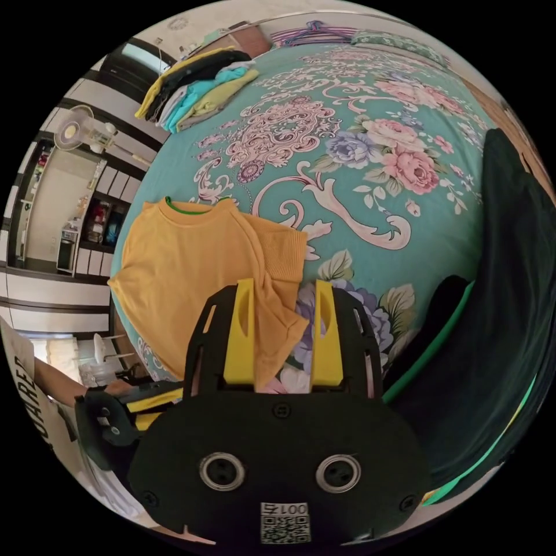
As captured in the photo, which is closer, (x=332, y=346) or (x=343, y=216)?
(x=332, y=346)

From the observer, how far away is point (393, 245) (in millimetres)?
145

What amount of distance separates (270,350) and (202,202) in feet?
0.874

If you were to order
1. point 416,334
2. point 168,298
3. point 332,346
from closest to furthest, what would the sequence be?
point 332,346 < point 416,334 < point 168,298

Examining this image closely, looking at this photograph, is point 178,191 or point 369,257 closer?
point 369,257

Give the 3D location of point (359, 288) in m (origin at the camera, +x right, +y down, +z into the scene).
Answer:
(0.083, 0.005, 0.156)

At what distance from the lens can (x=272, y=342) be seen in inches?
6.77

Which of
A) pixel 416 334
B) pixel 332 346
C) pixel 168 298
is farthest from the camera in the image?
pixel 168 298

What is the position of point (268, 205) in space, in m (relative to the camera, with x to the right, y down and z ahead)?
(-0.015, -0.103, 0.202)

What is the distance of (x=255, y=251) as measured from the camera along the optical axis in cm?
19.0

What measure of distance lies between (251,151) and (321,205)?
0.174m

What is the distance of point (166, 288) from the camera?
0.841 ft

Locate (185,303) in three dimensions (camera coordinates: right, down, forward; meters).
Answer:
(-0.151, 0.032, 0.234)

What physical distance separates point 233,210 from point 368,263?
186 mm

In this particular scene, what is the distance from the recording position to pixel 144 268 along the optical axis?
29.4 centimetres

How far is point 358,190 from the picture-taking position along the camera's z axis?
0.528ft

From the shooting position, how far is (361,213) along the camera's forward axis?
15.9 centimetres

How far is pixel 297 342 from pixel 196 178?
363mm

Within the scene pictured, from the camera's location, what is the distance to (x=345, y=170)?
0.549 feet

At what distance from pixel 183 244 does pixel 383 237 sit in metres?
0.295

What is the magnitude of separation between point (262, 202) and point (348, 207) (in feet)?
0.368

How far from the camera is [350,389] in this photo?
0.054 metres

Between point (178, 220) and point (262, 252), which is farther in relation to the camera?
point (178, 220)
